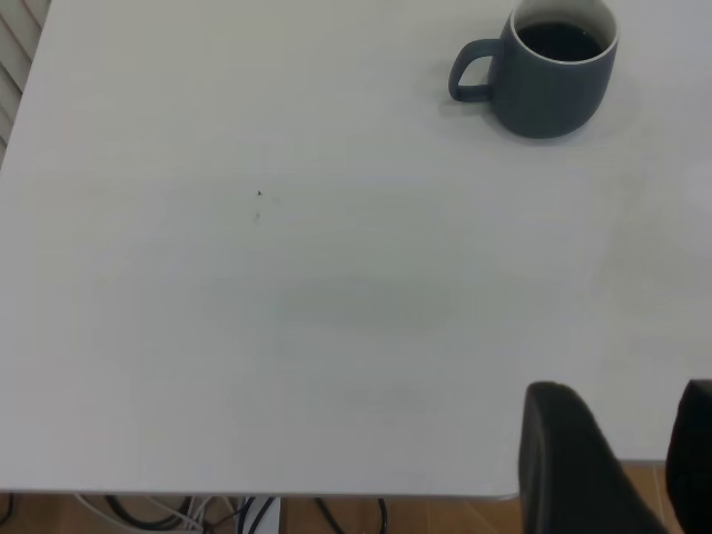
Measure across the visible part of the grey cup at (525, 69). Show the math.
Physical span: about 12.1 cm
Opposite edges: (452, 69), (612, 69)
Apparent span = 612 - 452 = 160 px
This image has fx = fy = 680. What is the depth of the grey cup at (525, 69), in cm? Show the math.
Distance from the camera = focal length * physical span / apparent span = 680 * 12.1 / 160 = 51.4 cm
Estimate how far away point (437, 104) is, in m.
0.591
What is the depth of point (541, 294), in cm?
51.0
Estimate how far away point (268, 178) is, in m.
0.564
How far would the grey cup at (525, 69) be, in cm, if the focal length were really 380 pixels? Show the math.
Distance from the camera = focal length * physical span / apparent span = 380 * 12.1 / 160 = 28.7 cm
